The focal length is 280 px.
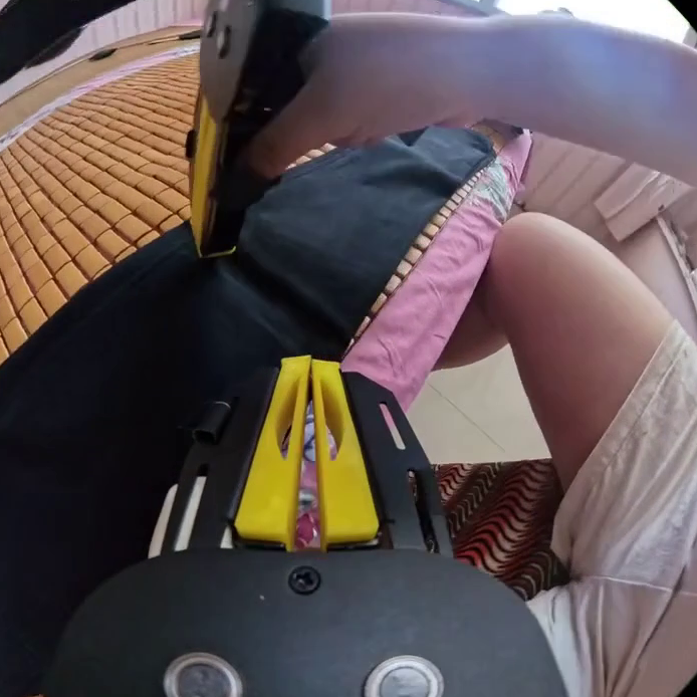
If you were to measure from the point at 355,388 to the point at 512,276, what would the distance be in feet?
1.126

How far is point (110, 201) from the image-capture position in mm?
213

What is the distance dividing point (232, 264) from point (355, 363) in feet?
0.412

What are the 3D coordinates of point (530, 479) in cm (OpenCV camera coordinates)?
(25.4, 17.4, 32.0)

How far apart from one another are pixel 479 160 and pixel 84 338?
2.033 ft

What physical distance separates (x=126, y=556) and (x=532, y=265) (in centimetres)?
48.6

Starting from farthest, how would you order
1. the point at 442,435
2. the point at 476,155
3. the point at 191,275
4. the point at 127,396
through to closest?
the point at 442,435, the point at 476,155, the point at 191,275, the point at 127,396

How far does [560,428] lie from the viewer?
0.269 metres

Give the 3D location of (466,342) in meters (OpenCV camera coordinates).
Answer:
(0.209, -0.011, 0.481)

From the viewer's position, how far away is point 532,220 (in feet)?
1.099

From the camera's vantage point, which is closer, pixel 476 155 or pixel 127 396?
pixel 127 396

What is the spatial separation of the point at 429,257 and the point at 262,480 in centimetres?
27.0

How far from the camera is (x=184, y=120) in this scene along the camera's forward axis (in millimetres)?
305

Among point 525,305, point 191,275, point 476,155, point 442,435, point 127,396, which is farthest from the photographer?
point 442,435

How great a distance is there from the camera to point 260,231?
225mm

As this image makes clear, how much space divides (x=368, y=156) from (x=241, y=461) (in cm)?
38.0

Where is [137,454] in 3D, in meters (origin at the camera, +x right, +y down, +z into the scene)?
(-0.131, 0.067, 0.137)

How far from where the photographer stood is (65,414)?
0.125 m

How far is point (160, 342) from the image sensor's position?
16.7cm

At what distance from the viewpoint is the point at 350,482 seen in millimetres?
72

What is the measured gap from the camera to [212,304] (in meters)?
0.190

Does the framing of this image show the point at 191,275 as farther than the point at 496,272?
No

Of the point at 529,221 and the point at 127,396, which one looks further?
the point at 529,221
